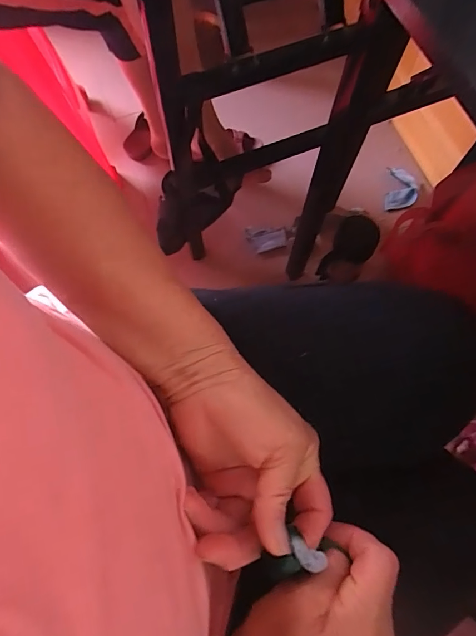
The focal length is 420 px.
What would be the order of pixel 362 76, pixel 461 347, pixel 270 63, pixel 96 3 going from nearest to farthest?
pixel 461 347, pixel 270 63, pixel 362 76, pixel 96 3

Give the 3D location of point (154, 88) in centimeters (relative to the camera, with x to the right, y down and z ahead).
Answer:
(-18.0, -49.1, 91.1)

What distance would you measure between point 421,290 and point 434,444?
14.4 centimetres

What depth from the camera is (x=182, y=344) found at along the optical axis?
0.262 m

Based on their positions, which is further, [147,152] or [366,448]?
[147,152]

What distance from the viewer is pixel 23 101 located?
0.785 feet

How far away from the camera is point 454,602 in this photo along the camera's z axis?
0.372 metres

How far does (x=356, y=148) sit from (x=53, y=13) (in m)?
0.570

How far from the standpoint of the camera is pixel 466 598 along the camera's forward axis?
373 millimetres

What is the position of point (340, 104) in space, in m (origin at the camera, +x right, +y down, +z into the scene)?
(0.171, -0.357, 0.709)

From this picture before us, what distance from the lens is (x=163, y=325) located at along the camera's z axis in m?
0.261

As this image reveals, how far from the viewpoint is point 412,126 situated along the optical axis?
109.3 centimetres

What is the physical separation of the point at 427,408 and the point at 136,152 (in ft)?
3.395

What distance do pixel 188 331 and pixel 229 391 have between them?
0.147ft

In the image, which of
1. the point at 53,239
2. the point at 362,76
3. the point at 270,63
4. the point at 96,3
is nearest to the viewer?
the point at 53,239

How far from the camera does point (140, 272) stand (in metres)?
0.255

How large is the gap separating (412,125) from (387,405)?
0.948 metres

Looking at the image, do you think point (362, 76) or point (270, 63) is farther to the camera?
point (362, 76)

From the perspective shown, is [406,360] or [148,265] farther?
[406,360]

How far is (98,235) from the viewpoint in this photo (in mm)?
246

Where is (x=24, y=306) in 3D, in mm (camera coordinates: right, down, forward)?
(-89, -5, 176)

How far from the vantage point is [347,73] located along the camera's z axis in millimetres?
653

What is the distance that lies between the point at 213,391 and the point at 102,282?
0.094 meters
